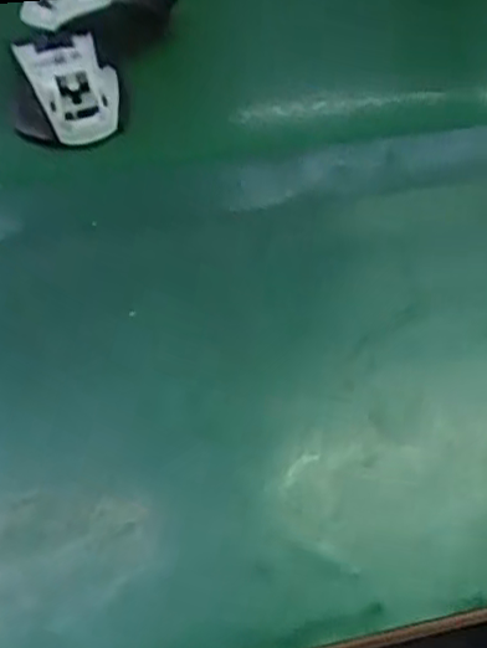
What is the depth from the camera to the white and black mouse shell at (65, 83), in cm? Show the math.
Edges: (66, 33), (66, 148)
Real size parallel to the image plane ≈ 7.4 cm
Size in pixels = 148 - 33 = 115 px
Focal length ≈ 760 px
Depth = focal length × real size / size in pixels = 760 × 7.4 / 115 = 48.9 cm
